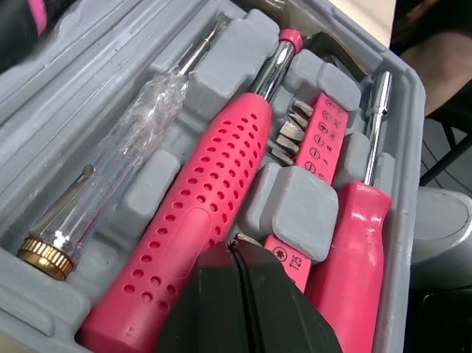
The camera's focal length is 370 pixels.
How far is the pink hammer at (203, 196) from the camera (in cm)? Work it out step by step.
Physical size ≈ 2.1 cm
Edge pixels: (175, 180), (235, 214)
Apparent size = √((235 - 175)² + (214 - 180)²) = 69 px
Depth = focal length · physical size / apparent size = 370 · 2.1 / 69 = 11.3 cm
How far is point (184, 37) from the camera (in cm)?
13.5
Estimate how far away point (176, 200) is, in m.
0.107
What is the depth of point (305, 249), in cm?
11.5
